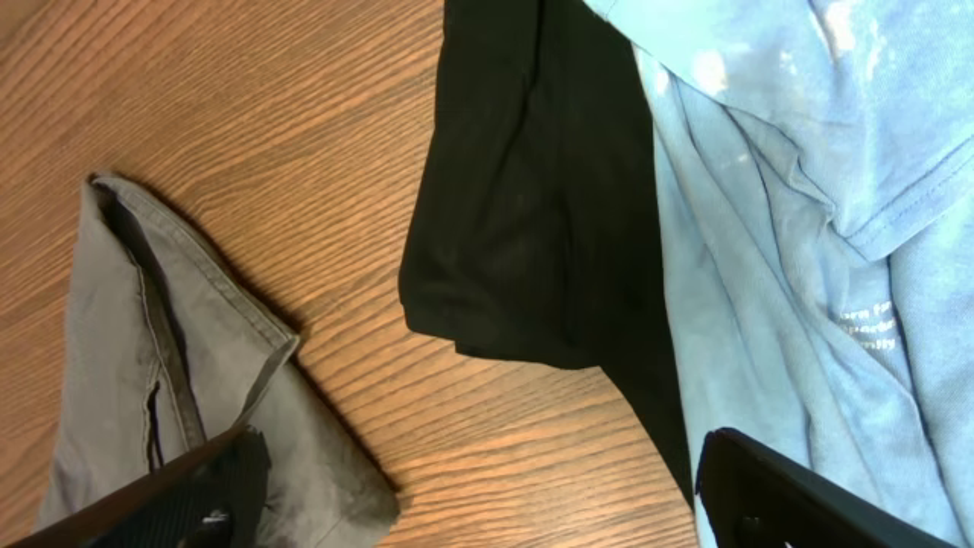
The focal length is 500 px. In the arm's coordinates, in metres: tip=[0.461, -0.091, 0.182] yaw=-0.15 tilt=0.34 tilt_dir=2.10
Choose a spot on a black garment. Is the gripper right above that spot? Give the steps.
Black garment: at (533, 271)
Going straight down, the gripper lands at: (554, 286)
Gap right in the image ≈ -0.010 m
Gap up in the image ≈ 0.008 m
Image right, in the arm's axes = (cos(yaw), sin(yaw)) = (cos(-0.15), sin(-0.15)) = (0.989, -0.149)
Image up, in the arm's axes = (-sin(yaw), cos(yaw)) = (0.149, 0.989)
Move = gap right * image right + gap up * image up = -0.010 * (0.989, -0.149) + 0.008 * (0.149, 0.989) = (-0.009, 0.009) m
Target = tip + move = (0.461, -0.091) + (-0.009, 0.009) = (0.452, -0.082) m
Length of the move = sqrt((-0.009)^2 + 0.009^2) = 0.013 m
Lined up (within 0.02 m)? 0.013 < 0.02, so yes
